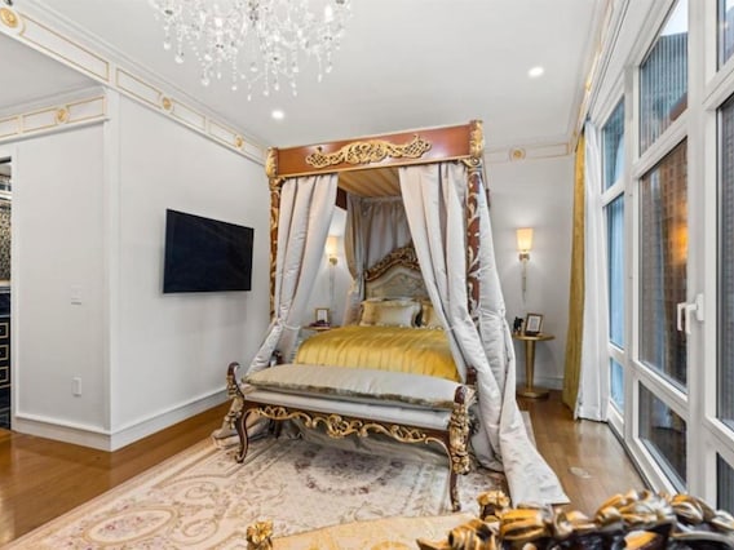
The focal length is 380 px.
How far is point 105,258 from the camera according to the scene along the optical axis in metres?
2.86

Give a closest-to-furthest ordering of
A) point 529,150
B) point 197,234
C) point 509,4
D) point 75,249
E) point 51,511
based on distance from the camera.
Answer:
point 51,511 < point 509,4 < point 75,249 < point 197,234 < point 529,150

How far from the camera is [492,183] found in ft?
15.8

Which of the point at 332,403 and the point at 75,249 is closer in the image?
the point at 332,403

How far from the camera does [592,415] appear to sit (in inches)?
140

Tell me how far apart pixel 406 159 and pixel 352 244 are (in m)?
2.12

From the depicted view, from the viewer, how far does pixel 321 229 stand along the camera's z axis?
9.62 ft

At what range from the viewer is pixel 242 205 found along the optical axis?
434 cm

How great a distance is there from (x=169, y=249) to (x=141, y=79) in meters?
1.40

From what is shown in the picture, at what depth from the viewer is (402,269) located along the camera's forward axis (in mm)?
4735

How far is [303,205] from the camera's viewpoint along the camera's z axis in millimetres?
2959

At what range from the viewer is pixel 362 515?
6.77 feet

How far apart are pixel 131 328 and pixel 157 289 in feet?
1.31

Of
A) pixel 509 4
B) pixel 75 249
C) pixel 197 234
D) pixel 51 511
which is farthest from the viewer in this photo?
pixel 197 234

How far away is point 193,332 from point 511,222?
378 cm

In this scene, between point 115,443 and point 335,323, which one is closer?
point 115,443

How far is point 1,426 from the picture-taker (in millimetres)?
3200

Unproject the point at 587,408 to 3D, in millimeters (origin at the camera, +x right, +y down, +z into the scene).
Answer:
(1988, 1210, 3578)

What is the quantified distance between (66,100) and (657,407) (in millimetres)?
4791

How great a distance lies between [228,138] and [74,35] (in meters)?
1.61

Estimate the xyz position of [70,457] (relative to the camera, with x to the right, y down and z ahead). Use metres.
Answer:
(-2.15, 1.32, 2.69)

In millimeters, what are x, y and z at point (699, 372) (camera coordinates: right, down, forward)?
(1411, 414, 1701)

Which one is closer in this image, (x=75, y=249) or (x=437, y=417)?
(x=437, y=417)
